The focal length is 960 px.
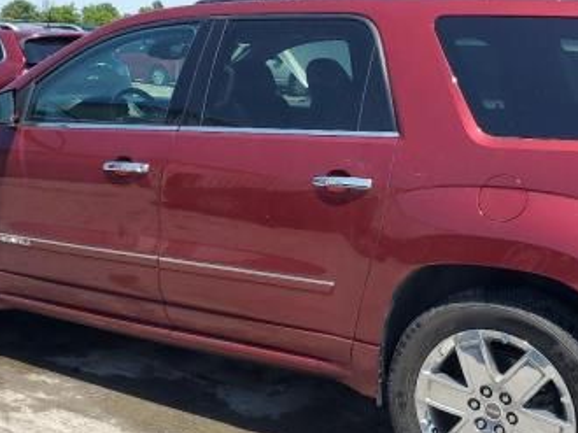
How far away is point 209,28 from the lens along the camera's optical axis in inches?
161

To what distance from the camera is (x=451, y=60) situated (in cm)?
343

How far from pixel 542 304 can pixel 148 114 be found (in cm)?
191

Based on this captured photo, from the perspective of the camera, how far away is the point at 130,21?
432cm

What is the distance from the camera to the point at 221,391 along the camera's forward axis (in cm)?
455

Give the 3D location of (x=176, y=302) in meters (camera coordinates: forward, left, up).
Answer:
(4.07, 0.47, -0.36)

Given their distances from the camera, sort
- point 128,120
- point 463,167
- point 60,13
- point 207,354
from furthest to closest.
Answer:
point 60,13 → point 207,354 → point 128,120 → point 463,167

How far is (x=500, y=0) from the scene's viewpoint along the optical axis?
339 cm

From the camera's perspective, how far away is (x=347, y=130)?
11.7ft

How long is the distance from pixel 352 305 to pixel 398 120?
0.70m

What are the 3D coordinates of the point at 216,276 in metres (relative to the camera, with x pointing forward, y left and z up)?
(3.88, 0.29, -0.24)

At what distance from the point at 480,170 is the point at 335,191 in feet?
1.87

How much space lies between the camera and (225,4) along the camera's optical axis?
4.11m

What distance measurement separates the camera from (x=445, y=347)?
10.9 ft

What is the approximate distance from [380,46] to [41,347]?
2627 millimetres

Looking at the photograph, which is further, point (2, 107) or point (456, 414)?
point (2, 107)

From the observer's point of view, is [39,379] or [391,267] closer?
[391,267]

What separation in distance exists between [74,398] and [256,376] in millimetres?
864

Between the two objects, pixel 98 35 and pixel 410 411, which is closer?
pixel 410 411

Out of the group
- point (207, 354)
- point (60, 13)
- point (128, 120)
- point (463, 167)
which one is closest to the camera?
point (463, 167)

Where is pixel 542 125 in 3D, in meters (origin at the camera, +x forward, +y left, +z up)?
(3.19, -0.86, 0.31)

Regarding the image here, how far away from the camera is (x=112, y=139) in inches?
166

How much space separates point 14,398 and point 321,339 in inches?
62.0
